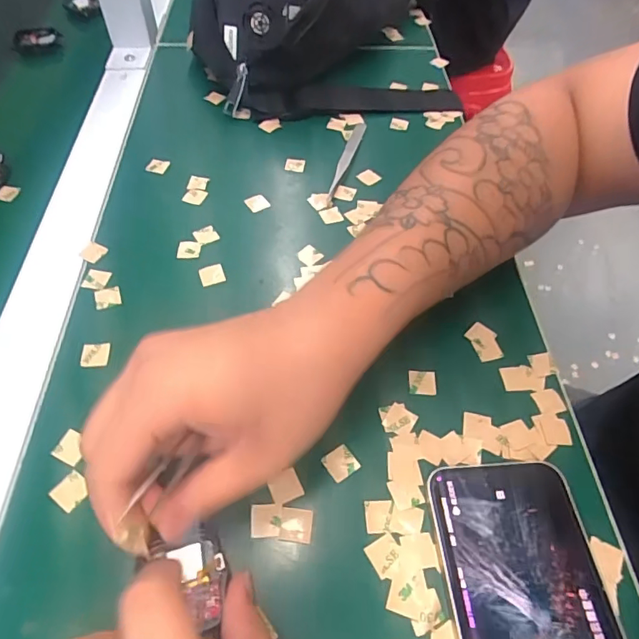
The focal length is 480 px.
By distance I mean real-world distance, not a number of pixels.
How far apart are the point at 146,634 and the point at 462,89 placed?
1247 mm

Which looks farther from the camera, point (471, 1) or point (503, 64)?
point (503, 64)

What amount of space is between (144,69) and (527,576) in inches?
20.45

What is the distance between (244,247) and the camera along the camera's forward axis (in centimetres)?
34.1

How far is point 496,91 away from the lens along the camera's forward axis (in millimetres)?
1180

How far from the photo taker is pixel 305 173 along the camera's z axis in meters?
0.388

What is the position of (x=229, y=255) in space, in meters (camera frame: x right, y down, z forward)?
(-0.063, -0.045, 0.334)

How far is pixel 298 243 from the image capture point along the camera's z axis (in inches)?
13.49

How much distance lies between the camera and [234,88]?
0.425m

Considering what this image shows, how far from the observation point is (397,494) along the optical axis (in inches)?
9.50

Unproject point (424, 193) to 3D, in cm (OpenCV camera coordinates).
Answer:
(5.8, -7.0, 26.6)

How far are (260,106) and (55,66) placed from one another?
28.4 cm

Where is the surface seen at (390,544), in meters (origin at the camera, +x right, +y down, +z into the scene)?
(0.034, 0.107, 0.228)

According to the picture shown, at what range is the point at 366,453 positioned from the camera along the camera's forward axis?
10.09 inches

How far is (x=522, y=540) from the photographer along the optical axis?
22.5 centimetres

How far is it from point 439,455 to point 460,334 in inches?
3.24

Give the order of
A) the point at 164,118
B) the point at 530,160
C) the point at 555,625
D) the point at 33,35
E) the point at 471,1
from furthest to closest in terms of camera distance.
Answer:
the point at 471,1 > the point at 33,35 > the point at 164,118 > the point at 530,160 > the point at 555,625

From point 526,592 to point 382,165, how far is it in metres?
0.314

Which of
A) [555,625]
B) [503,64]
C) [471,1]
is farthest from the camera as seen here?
[503,64]

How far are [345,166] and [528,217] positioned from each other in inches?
6.32

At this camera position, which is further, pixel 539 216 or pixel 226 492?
pixel 539 216

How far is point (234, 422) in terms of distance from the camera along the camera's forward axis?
0.628 feet

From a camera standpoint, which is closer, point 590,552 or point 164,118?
point 590,552
